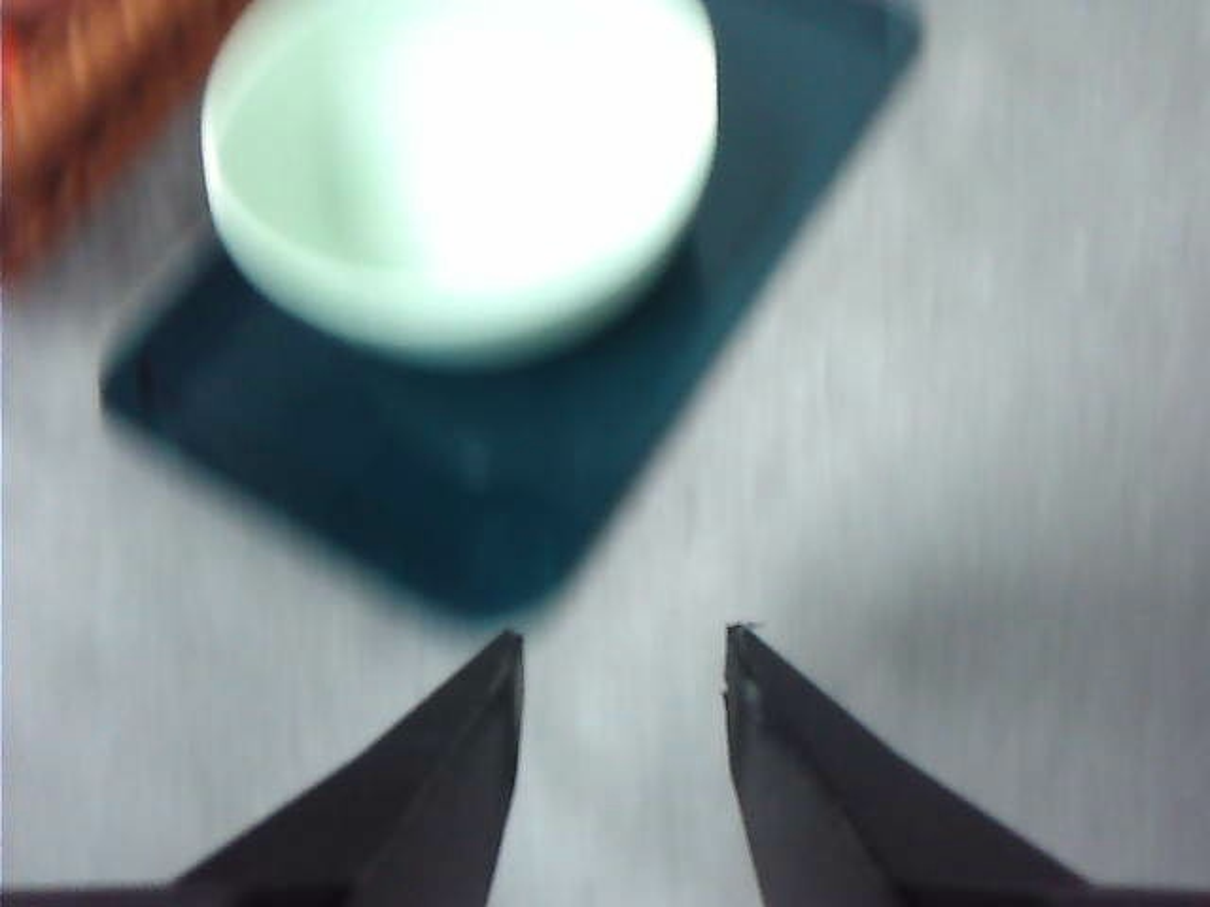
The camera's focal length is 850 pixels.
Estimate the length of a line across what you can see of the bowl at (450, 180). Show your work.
Actual size ≈ 12.7 cm
Edge pixels: (207, 183), (704, 183)
Size in the image = 704 − 207 = 497 px
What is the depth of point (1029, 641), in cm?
22.2
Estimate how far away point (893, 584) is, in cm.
22.9
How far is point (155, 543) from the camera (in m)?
0.249
